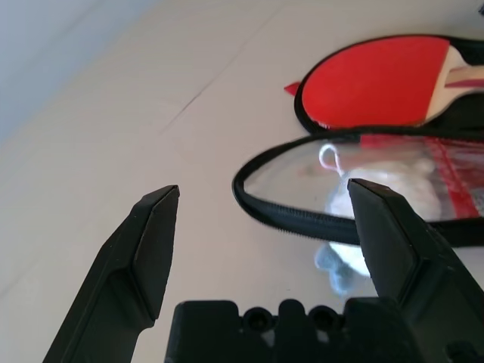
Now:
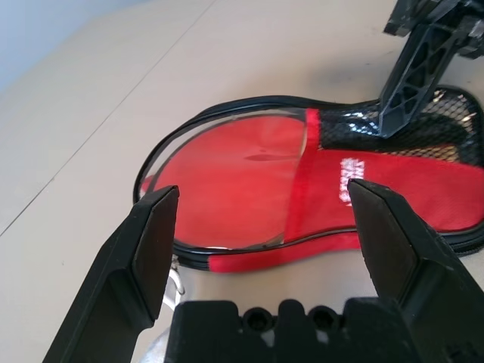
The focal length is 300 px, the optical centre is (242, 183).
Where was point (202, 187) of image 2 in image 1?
[367, 96]
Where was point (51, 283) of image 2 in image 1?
[230, 155]
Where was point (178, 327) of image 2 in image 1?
on the gripper
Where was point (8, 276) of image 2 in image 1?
[194, 148]
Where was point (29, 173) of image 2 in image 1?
[191, 77]
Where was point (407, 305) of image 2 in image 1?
on the gripper
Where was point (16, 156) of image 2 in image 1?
[176, 64]
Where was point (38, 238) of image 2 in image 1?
[211, 125]
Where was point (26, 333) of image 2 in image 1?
[218, 184]
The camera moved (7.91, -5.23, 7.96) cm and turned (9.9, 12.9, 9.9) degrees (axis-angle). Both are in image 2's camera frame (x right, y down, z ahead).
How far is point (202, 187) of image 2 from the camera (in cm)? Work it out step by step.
In image 1: (367, 96)
Lens distortion: small
With the camera's turn undone = (367, 96) rotated by (-9.9, -12.9, -9.9) degrees = (280, 141)
Parallax in x = 280 − 202 = 78 px
Pixels from centre = 280 − 242 = 38 px
Depth = (focal length × move right − pixels from centre × move ahead) ÷ parallax = (300 × 7.91 − 38 × 7.96) ÷ 78 = (2373 − 302.48) ÷ 78 = 2070.52 ÷ 78 = 26.5 cm
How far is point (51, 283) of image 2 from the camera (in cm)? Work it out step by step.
In image 1: (230, 155)
Lens distortion: small
With the camera's turn undone = (230, 155) rotated by (-9.9, -12.9, -9.9) degrees = (160, 215)
Parallax in x = 160 − 51 = 109 px
Pixels from centre = 160 − 242 = -82 px
Depth = (focal length × move right − pixels from centre × move ahead) ÷ parallax = (300 × 7.91 − (-82) × 7.96) ÷ 109 = (2373 − (-652.72)) ÷ 109 = 3025.72 ÷ 109 = 27.8 cm
